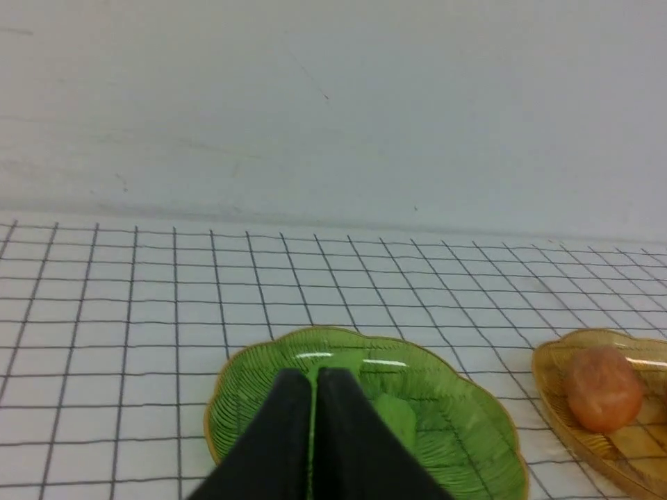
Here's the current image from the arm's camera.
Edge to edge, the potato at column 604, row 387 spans 6.8 cm.
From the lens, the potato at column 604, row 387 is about 56.0 cm away.
